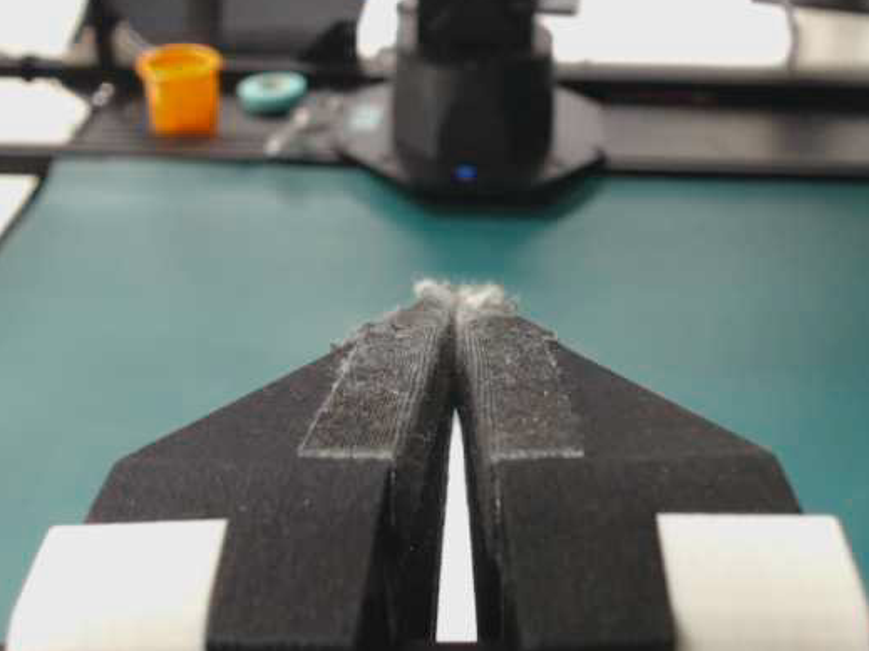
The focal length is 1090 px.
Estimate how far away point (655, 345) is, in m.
0.660
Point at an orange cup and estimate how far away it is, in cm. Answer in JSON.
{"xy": [181, 74], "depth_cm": 89.4}
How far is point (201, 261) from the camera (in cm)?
74.2
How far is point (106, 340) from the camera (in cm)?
66.2
